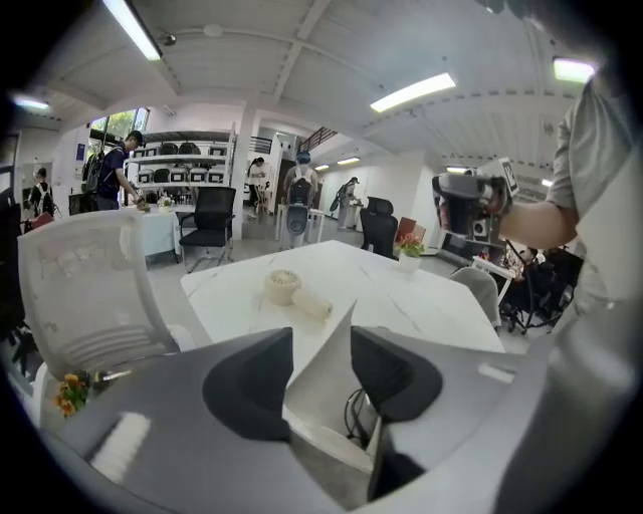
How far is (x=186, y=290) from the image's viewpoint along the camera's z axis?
0.236 metres

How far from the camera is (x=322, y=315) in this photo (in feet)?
0.790

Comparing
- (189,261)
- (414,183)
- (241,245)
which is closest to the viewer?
(189,261)

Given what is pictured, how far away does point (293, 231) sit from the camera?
2.231 m

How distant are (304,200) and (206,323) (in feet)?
7.215

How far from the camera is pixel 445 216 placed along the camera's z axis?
21.2 cm

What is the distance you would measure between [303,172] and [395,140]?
2730mm

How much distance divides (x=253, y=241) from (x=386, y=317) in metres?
3.080

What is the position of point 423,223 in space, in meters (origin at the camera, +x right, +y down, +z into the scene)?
(2.769, -0.872, 3.700)

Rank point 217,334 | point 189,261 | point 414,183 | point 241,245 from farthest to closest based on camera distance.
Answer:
point 414,183 > point 241,245 > point 189,261 > point 217,334

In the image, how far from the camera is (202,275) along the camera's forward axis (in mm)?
294

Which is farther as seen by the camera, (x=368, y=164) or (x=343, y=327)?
(x=368, y=164)

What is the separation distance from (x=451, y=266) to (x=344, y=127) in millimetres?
5063

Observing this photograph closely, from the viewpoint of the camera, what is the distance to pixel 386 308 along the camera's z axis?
12.58 inches

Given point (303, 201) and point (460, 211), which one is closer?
point (460, 211)

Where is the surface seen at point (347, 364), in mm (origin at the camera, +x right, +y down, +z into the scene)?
(33, 154, 181)

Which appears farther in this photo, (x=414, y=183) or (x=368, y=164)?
(x=368, y=164)

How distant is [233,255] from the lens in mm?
2163

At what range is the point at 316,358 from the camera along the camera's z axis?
184 millimetres

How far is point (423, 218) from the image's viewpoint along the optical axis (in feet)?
11.899

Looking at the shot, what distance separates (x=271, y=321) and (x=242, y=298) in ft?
0.273

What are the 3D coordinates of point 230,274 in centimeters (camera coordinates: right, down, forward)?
(-22.5, 4.8, 33.0)

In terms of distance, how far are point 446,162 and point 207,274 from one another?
16.974 ft
